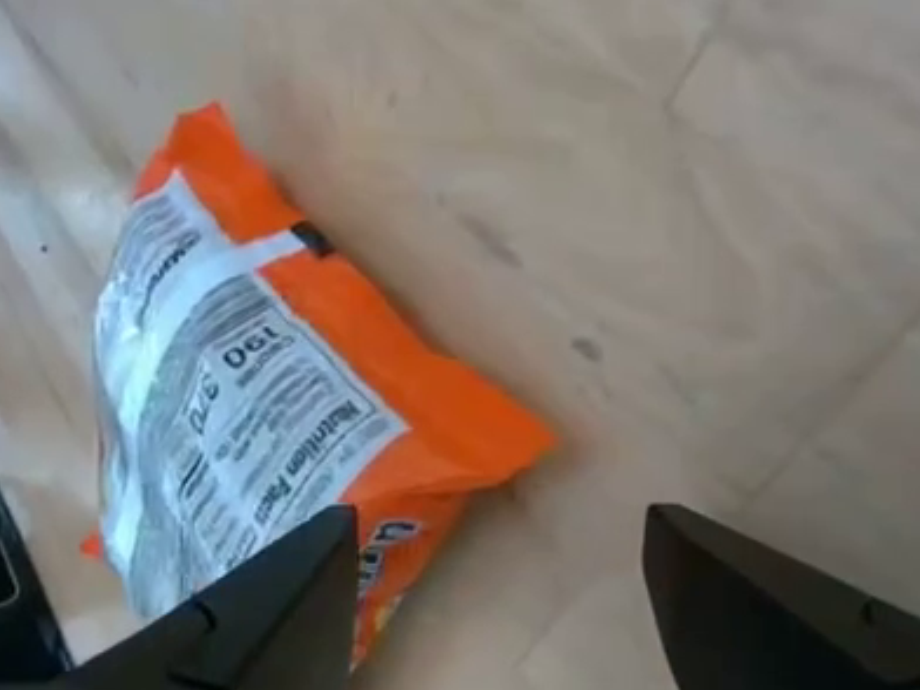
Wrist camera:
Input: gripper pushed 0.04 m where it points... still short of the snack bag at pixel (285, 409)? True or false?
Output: false
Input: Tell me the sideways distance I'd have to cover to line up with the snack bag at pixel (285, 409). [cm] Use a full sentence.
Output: The left/right displacement of the snack bag at pixel (285, 409) relative to the tool tip is 3.5 cm left.
